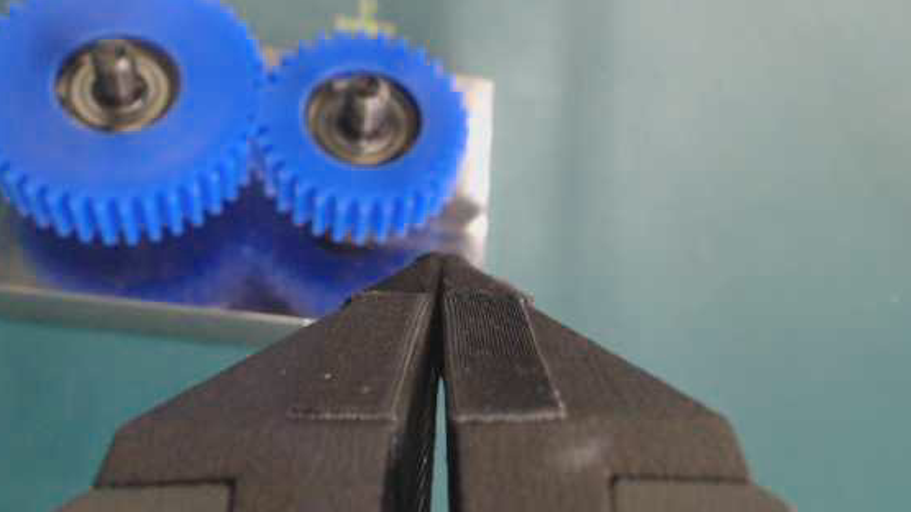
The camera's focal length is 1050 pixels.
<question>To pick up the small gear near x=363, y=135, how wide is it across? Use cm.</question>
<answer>5.9 centimeters.</answer>
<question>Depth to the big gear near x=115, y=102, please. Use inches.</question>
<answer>11.4 inches.</answer>
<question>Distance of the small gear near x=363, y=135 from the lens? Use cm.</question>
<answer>29.6 centimeters.</answer>
